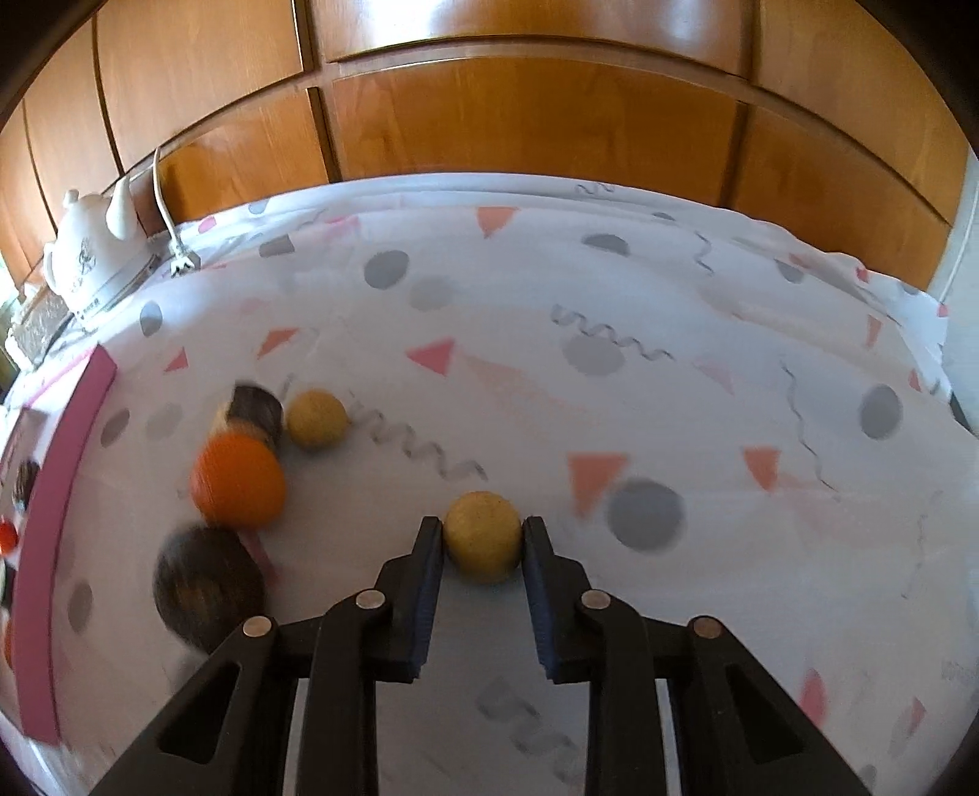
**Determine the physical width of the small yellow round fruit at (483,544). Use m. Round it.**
0.02 meters

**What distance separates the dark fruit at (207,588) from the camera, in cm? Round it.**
9 centimeters

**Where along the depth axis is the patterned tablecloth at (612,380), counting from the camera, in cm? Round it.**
16 centimeters

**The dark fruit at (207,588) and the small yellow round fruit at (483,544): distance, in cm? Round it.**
9 centimeters

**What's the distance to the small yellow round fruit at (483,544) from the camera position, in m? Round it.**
0.10 meters

